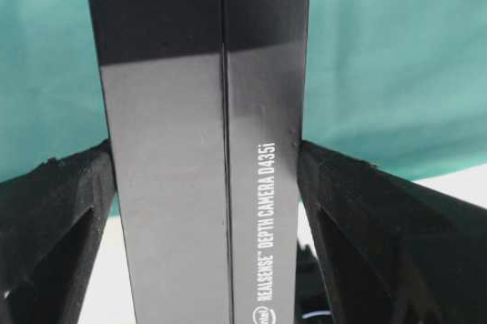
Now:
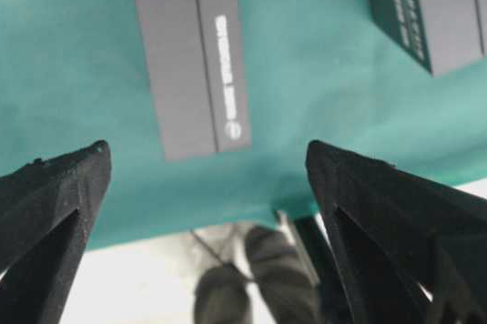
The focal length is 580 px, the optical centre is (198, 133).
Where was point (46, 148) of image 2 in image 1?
[62, 128]
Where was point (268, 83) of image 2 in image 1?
hidden
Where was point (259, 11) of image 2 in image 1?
hidden
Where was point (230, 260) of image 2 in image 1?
hidden
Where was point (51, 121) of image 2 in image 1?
[67, 105]
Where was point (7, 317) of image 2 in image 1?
on the gripper
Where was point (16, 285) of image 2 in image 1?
on the gripper
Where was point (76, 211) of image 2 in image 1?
on the gripper
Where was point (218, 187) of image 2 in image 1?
hidden
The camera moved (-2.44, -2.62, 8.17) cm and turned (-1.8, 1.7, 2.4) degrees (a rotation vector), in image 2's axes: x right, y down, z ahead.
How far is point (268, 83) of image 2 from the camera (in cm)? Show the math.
Match in image 1: hidden, so can't triangulate
Estimated depth ≈ 42.3 cm
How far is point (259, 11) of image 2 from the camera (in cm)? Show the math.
Match in image 1: hidden, so can't triangulate
Estimated depth ≈ 39.3 cm
